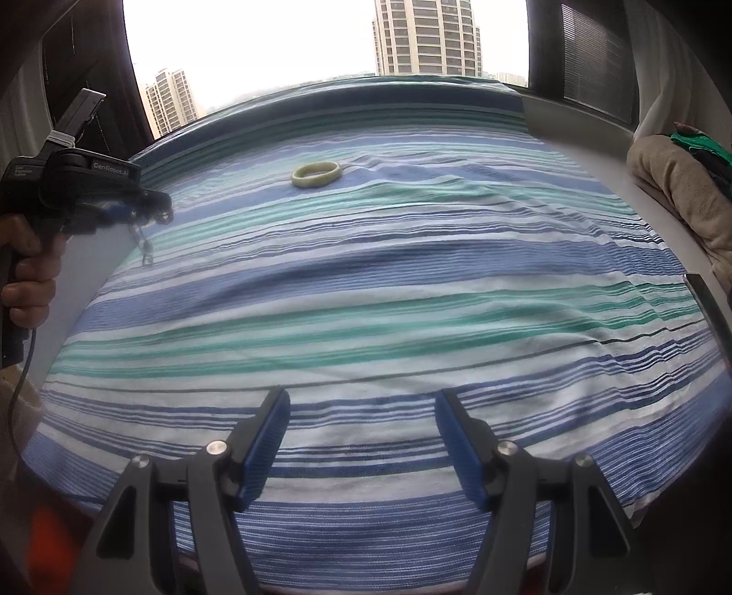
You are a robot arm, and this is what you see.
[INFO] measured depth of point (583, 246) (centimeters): 23.9
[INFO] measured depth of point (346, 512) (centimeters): 12.7
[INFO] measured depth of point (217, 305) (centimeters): 23.9
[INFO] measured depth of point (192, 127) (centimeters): 55.3
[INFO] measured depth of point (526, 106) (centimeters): 51.1
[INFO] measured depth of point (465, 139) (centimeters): 47.5
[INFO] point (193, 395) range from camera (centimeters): 18.2
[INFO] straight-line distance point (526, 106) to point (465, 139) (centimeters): 31.6
